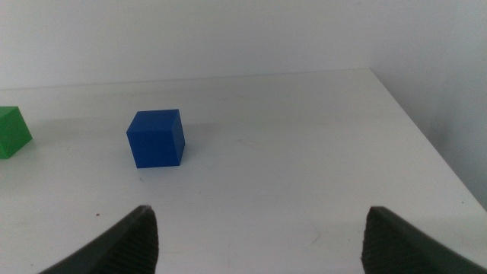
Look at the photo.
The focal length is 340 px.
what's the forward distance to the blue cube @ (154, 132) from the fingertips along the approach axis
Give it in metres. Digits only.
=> 0.260
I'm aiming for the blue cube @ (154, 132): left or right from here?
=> left
